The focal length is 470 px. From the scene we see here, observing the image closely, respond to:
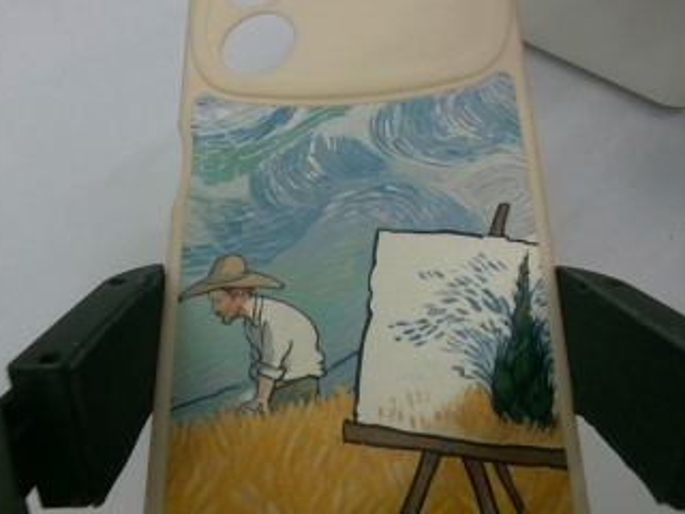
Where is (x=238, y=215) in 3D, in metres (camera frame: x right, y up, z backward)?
(-0.019, 0.008, -0.085)

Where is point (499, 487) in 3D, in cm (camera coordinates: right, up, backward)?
(2.4, -3.6, -7.3)

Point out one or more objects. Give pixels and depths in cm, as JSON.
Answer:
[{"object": "phone case", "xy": [347, 215], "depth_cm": 8.5}]

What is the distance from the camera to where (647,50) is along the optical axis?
219mm

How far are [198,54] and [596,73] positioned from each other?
0.226 metres

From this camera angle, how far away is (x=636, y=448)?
7.3cm

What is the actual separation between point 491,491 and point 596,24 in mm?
233

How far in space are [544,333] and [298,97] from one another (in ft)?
0.207

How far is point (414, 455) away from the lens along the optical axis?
0.244ft

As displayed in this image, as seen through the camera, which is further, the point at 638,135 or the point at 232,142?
the point at 638,135

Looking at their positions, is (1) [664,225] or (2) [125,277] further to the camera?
(1) [664,225]

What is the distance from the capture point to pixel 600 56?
0.234 meters

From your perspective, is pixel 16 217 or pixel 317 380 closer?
pixel 317 380

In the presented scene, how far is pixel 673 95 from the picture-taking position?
0.225 m

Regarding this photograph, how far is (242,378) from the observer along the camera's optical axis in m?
0.077

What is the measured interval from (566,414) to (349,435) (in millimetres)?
35

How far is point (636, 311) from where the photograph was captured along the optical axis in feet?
0.240

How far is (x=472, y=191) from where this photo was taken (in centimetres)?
8.7
